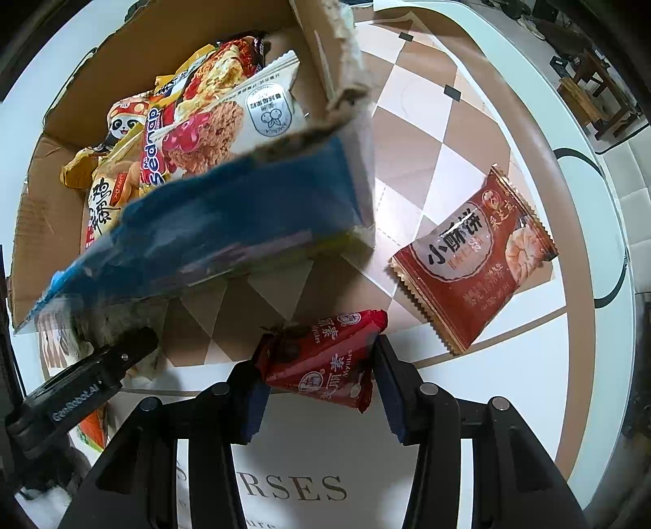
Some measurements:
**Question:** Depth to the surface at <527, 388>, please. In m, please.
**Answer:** 0.116

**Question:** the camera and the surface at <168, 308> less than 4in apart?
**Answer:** no

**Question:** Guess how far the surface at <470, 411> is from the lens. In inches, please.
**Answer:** 2.6

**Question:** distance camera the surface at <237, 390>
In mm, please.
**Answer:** 78

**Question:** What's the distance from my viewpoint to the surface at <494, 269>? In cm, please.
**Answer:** 11.7

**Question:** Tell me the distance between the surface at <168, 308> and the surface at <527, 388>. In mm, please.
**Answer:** 274

